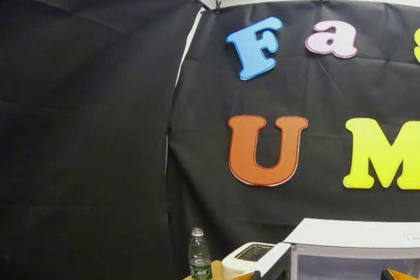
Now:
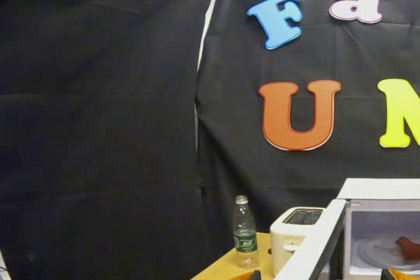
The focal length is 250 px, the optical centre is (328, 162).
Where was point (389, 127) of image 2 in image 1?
[353, 167]
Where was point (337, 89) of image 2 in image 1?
[304, 126]
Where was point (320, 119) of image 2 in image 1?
[285, 156]
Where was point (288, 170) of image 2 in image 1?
[251, 204]
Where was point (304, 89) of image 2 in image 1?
[272, 124]
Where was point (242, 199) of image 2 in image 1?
[198, 231]
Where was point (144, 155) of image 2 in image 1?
[114, 177]
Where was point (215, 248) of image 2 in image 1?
[178, 271]
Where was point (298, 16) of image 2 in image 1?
[275, 46]
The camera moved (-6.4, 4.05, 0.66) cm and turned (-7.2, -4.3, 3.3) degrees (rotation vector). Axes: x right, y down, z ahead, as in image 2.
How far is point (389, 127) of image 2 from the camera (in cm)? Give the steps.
Match in image 1: (353, 167)
Lens distortion: too large to triangulate
Estimated depth ≈ 86.5 cm
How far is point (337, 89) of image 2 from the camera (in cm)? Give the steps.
Match in image 1: (304, 126)
Lens distortion: too large to triangulate
Estimated depth ≈ 87.8 cm
